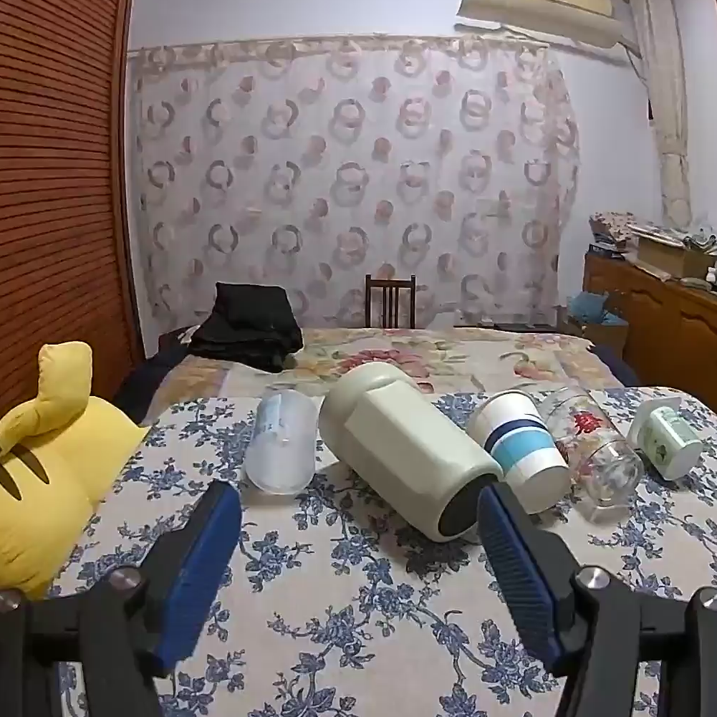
Q: Would nudging the big pale green cup near (407, 455) rightward in the camera's view give it more room from the small green-printed cup near (669, 438)?
A: no
Q: Which way in the image would the frosted plastic cup near (280, 439) need to slide to cover the big pale green cup near (407, 455), right or left?
A: right
Q: If a text caption were centered exactly between the yellow plush toy and the frosted plastic cup near (280, 439), on which side of the caption would the frosted plastic cup near (280, 439) be: left or right?
A: right
Q: Within the frame, could more equal-width items be lined up side by side to the right of the yellow plush toy than to its left?
A: yes
Q: Which vertical rule-of-thirds line is the small green-printed cup near (669, 438) nearer to: right or left?
A: right
